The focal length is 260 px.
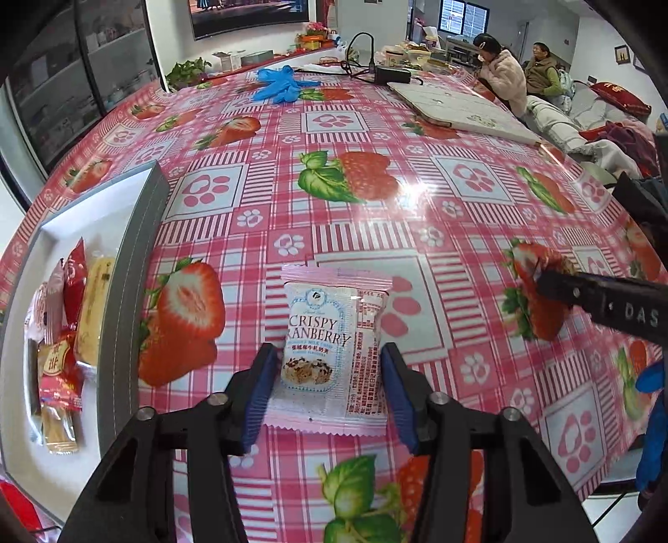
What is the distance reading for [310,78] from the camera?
0.385m

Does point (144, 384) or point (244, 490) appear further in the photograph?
point (144, 384)

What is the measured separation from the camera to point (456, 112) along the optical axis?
280mm

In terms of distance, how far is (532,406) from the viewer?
0.103m

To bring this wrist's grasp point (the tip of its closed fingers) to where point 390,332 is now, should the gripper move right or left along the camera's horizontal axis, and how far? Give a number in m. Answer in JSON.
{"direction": "right", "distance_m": 0.033}

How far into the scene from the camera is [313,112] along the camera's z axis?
27.7 cm

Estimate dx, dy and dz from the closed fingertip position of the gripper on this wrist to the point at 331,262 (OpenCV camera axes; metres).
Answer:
(0.002, -0.048, 0.024)

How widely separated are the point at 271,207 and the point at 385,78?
39.5cm

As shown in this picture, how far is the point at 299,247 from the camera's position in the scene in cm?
16.1

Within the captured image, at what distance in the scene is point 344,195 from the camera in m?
0.186

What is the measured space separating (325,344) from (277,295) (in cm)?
4.9

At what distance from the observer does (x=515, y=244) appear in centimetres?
16.4

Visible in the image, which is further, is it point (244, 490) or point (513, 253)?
point (513, 253)

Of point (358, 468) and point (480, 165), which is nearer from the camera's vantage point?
point (358, 468)

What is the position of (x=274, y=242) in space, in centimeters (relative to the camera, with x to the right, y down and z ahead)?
(-3.5, -2.8, 16.3)

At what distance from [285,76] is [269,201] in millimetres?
320

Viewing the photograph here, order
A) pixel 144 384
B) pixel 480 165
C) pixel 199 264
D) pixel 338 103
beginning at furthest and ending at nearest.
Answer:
pixel 338 103
pixel 480 165
pixel 199 264
pixel 144 384

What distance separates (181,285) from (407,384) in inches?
5.61

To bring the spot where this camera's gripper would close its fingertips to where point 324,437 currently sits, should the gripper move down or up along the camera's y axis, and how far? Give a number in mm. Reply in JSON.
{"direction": "down", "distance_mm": 36}

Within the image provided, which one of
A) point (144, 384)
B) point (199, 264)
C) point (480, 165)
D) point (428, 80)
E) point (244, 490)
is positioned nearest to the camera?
point (244, 490)

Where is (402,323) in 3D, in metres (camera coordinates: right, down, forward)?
(0.040, 0.020, 0.134)

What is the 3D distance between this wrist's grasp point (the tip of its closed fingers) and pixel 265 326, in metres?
0.036

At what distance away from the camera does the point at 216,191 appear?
0.194 meters

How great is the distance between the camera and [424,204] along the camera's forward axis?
0.182 meters

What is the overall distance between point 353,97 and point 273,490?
0.444 metres

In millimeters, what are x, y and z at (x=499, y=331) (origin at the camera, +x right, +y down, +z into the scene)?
(104, 28, 129)
